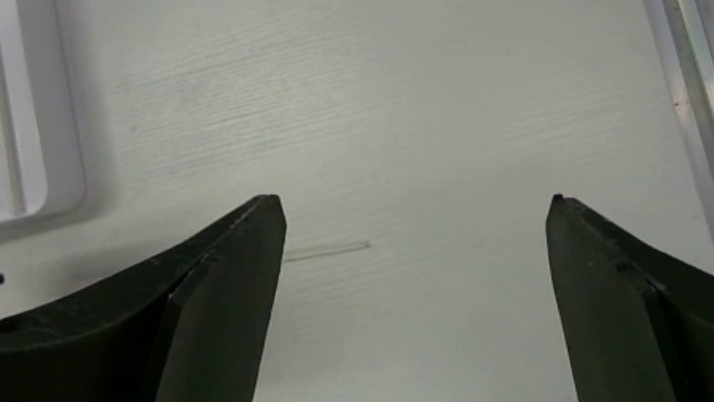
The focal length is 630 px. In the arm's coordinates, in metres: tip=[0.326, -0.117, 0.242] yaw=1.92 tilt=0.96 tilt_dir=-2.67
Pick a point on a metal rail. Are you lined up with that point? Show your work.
Metal rail: pixel (671, 29)
Going straight down, the gripper lands at: (486, 190)
Gap right in the image ≈ 0.111 m
Gap up in the image ≈ 0.096 m
Image right, in the arm's axes = (cos(yaw), sin(yaw)) = (cos(1.92), sin(1.92)) = (-0.342, 0.940)
Image up, in the arm's axes = (-sin(yaw), cos(yaw)) = (-0.940, -0.342)
Move = gap right × image right + gap up × image up = 0.111 × (-0.342, 0.940) + 0.096 × (-0.940, -0.342) = (-0.128, 0.072) m
Goal = tip + move = (0.326, -0.117) + (-0.128, 0.072) = (0.198, -0.045) m
Length of the move = √((-0.128)² + 0.072²) = 0.147 m
Lined up (within 0.02 m)? 0.147 ≥ 0.02, so no
